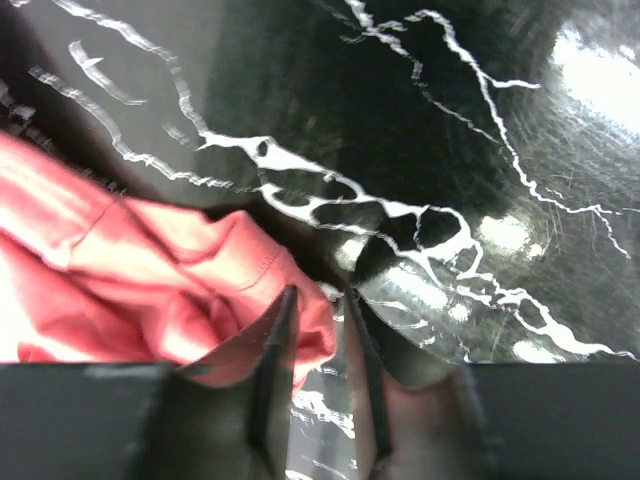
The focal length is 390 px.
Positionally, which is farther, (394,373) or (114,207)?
(114,207)

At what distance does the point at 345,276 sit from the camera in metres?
0.153

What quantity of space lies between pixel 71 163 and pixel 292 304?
11.5 cm

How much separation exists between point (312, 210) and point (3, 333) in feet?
0.508

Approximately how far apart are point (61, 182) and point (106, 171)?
0.017 meters

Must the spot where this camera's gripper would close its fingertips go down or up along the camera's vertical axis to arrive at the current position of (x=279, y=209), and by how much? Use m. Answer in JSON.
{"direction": "up", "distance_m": 0.032}

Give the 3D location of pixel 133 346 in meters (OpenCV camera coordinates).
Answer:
(-0.088, 0.047, 0.179)

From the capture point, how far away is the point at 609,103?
8.9 cm

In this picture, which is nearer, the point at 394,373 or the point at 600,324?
the point at 394,373

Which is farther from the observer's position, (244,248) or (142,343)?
(142,343)

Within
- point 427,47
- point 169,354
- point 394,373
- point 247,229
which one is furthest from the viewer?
point 169,354

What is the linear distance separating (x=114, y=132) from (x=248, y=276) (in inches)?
2.90

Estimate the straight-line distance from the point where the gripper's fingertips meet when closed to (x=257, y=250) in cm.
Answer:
2.9

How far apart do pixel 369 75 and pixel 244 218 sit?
0.070 meters

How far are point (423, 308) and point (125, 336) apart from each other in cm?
13.3

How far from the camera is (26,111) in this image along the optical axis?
0.505 ft

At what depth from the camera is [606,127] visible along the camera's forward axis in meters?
0.092

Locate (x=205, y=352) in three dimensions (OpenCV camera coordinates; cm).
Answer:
(-5.2, 4.7, 17.0)

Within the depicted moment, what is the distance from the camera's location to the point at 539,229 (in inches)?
4.49

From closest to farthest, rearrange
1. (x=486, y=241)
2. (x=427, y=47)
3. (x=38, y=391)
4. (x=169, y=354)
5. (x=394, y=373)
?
(x=38, y=391)
(x=394, y=373)
(x=427, y=47)
(x=486, y=241)
(x=169, y=354)

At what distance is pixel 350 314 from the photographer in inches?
5.25

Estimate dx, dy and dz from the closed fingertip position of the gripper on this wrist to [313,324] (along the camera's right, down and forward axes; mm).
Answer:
(-2, 11, 2)

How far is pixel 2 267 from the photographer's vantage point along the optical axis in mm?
163

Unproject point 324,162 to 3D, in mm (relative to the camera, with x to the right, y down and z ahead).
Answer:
(0, -26, 124)

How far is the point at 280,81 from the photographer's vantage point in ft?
0.367

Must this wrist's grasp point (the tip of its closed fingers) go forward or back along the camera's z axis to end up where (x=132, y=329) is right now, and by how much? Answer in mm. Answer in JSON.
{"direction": "forward", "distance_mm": 30}

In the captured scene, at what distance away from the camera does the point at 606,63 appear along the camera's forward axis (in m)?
0.084
